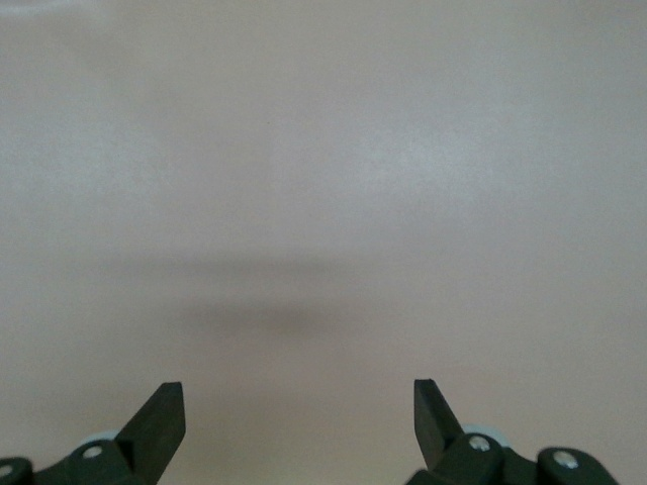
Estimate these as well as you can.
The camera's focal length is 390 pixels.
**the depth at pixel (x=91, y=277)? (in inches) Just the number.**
25.7

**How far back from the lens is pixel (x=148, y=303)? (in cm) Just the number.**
64.9

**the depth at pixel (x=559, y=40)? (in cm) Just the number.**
55.9

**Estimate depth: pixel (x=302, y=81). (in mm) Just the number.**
592

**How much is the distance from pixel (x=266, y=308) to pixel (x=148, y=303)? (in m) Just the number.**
0.200

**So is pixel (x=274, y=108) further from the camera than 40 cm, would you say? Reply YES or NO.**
YES.

